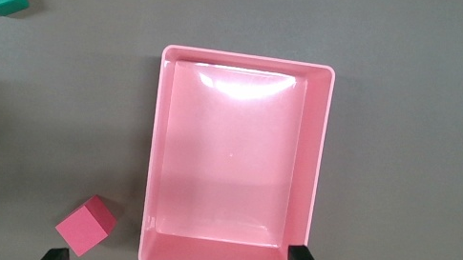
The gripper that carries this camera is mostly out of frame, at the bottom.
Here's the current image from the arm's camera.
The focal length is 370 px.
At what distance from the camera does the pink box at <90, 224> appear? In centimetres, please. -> About 56.9 cm.
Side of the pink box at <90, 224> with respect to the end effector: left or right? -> Left, that's it.
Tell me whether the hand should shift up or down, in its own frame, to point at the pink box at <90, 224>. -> Go down.
